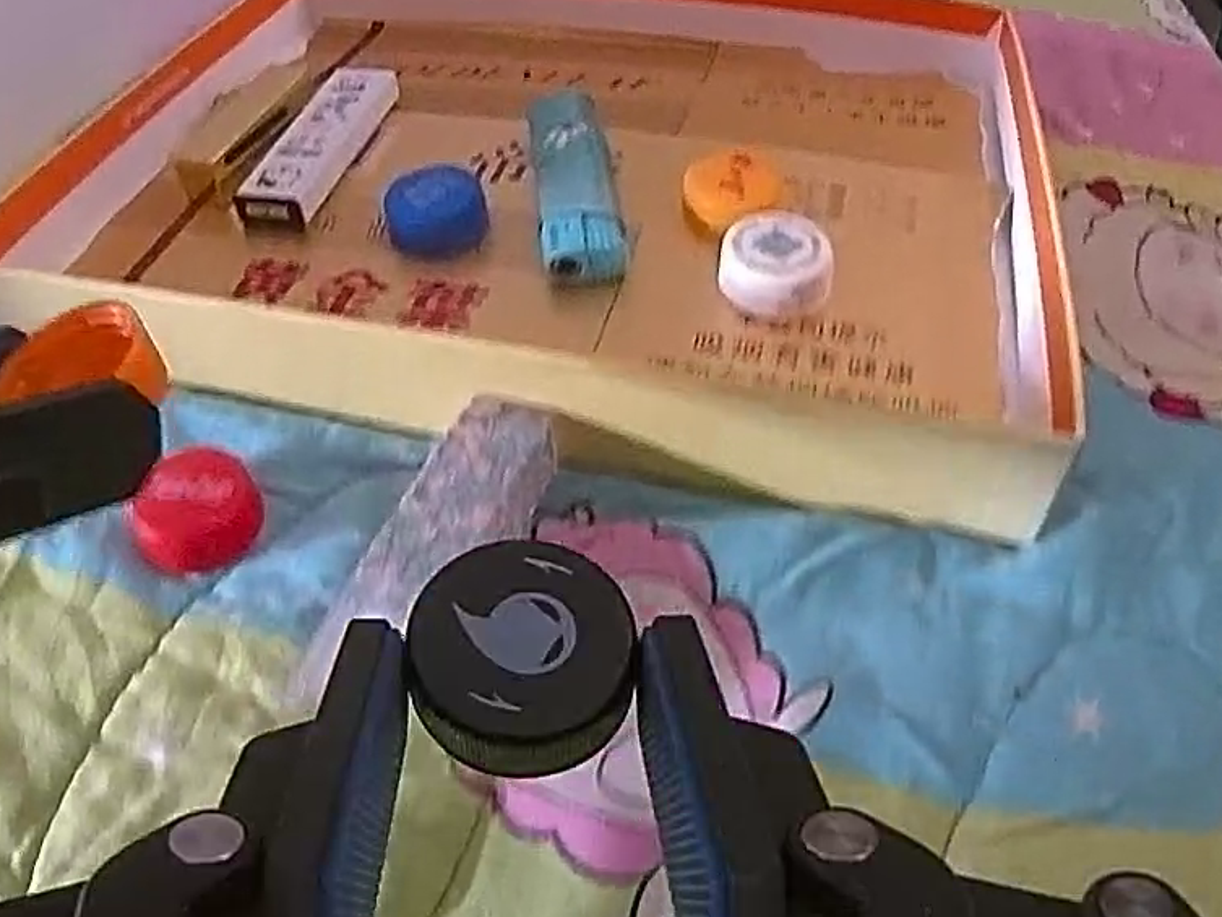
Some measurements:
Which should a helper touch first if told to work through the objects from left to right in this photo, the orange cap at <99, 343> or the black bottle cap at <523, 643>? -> the orange cap
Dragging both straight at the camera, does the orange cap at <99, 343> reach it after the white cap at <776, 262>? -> no
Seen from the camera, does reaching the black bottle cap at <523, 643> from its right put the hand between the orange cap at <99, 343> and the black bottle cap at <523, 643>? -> no
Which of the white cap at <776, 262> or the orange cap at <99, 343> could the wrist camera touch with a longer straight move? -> the white cap
